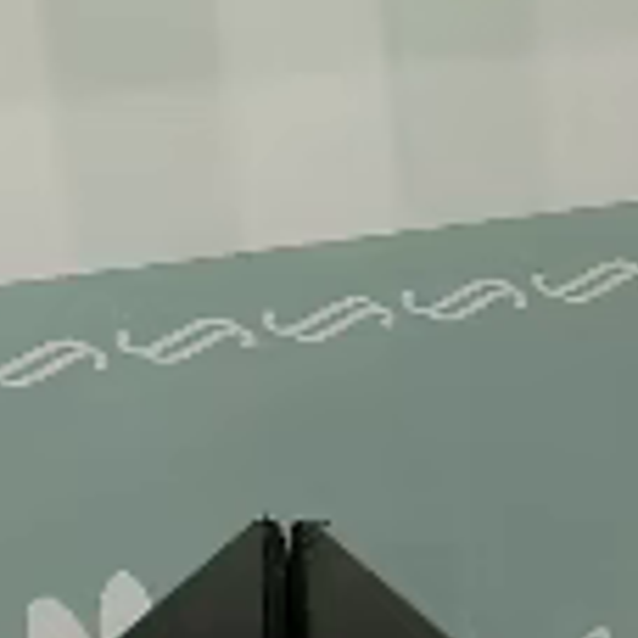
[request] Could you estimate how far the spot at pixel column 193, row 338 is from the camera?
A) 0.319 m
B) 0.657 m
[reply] A)
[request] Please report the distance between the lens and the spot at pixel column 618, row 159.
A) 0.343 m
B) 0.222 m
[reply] A)
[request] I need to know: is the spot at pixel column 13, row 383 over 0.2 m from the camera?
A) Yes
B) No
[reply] A)
